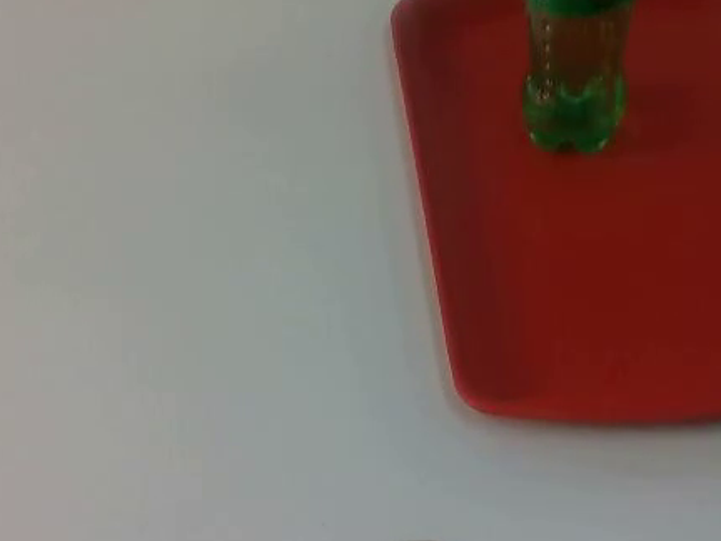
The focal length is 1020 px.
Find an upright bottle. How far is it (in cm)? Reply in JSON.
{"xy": [578, 29], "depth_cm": 52.3}
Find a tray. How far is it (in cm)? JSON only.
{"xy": [720, 281], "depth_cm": 52.5}
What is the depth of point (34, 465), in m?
0.464
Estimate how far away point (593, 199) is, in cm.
56.6
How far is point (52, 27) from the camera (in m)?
0.686
